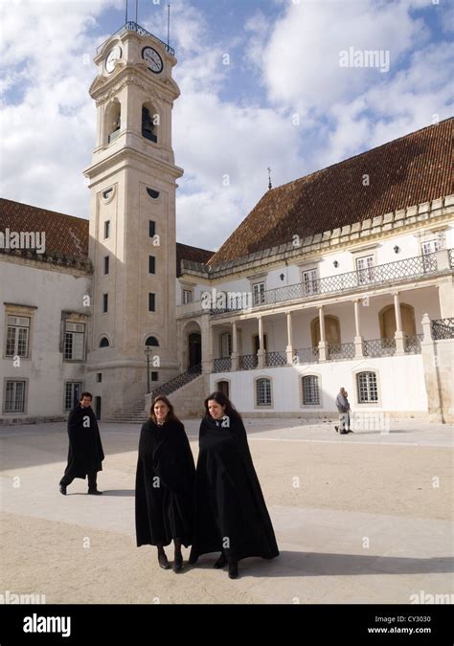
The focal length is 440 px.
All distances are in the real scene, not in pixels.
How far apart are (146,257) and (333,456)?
21.7 metres

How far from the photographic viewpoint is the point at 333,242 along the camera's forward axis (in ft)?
84.7

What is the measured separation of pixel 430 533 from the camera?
15.1 feet

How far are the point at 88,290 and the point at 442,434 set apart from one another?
76.8 ft

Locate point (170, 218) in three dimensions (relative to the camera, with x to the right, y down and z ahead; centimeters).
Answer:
(-394, -734, 3111)

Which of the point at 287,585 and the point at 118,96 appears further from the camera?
the point at 118,96

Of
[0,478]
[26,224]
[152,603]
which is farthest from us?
[26,224]

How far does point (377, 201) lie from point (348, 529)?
80.0ft

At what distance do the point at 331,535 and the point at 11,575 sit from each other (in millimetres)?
3078

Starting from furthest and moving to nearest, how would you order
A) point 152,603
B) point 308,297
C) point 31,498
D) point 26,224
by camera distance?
point 26,224 → point 308,297 → point 31,498 → point 152,603

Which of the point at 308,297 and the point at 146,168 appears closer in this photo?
the point at 308,297

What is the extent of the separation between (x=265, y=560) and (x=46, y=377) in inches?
992

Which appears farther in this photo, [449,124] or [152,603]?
[449,124]

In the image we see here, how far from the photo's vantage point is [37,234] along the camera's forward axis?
95.6ft

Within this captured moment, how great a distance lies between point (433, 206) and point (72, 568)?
2292 cm

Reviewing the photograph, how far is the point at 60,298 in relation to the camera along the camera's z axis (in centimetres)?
2803

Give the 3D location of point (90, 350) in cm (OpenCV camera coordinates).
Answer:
(-891, 181, 2888)

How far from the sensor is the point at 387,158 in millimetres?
28156

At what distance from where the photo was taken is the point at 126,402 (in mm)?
26672

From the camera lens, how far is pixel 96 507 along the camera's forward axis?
6.24 m

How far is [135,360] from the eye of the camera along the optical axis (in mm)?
27156

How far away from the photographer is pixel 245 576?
12.2 feet

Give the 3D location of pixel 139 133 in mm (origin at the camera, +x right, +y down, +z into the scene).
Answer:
(-5880, -12724, 29688)
